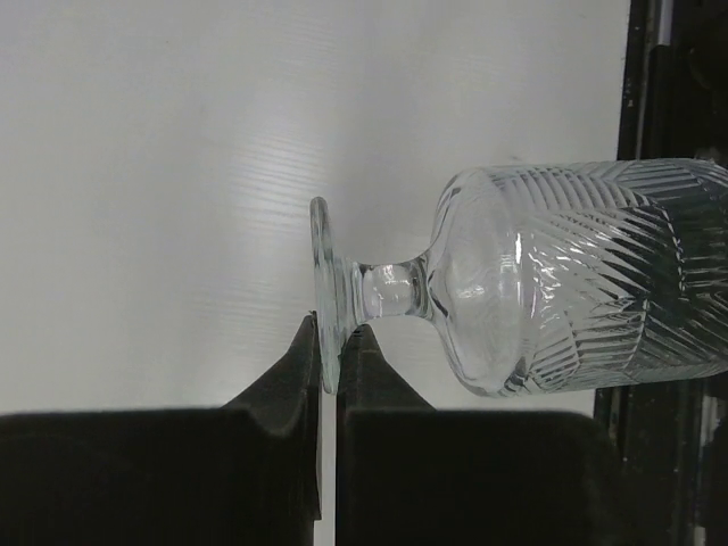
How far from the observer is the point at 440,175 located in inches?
13.12

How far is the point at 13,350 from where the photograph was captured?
0.276 metres

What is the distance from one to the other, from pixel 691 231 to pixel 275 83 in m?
0.285

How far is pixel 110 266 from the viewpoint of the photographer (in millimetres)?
290

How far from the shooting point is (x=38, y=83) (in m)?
0.295

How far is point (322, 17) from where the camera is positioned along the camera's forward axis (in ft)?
1.086

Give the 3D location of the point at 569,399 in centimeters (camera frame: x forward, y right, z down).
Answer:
(33.2, 15.2, 9.1)

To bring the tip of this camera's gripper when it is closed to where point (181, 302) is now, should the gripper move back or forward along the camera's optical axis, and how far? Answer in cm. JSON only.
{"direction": "forward", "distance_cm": 14.6}

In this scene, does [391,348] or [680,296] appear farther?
[391,348]

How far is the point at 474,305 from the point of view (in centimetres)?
11.6

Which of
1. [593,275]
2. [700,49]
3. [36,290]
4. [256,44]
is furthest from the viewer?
[700,49]

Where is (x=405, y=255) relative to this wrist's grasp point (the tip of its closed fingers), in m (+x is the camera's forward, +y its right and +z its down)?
(0.173, 0.034, -0.035)

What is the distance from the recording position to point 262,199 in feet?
1.017

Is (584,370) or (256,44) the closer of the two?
(584,370)

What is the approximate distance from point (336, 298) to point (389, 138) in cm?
23.4

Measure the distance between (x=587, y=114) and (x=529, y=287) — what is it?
31.8 centimetres

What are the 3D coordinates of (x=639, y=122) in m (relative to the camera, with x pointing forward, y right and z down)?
(0.367, 0.227, -0.130)

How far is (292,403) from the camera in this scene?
8.1 cm

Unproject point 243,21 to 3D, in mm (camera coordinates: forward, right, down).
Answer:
(321, -90, -187)

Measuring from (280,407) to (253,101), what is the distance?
0.288 m

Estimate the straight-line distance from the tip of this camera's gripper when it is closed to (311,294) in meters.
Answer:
0.163

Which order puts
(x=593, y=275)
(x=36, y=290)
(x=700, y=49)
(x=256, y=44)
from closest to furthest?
(x=593, y=275), (x=36, y=290), (x=256, y=44), (x=700, y=49)

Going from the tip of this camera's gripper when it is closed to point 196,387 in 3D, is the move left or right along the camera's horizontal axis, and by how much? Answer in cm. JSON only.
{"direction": "left", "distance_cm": 10.6}

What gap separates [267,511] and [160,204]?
0.959 ft

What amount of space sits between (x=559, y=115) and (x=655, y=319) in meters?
0.290

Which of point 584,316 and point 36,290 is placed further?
point 36,290

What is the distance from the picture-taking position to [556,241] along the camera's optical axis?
0.112 m
